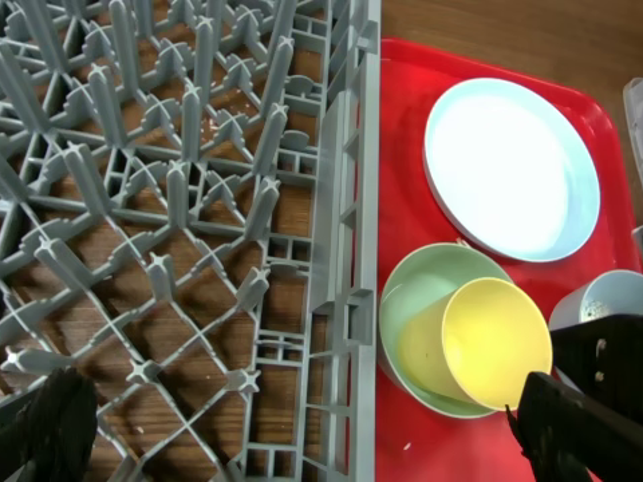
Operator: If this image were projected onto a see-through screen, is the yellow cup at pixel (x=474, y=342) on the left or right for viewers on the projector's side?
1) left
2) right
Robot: 2
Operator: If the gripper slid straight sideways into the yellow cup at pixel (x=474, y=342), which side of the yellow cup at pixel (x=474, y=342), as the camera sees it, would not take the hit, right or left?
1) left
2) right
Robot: 2
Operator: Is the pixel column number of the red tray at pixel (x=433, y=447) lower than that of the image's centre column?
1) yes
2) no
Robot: 2
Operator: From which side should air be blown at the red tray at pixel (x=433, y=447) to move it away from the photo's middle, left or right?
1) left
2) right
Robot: 1
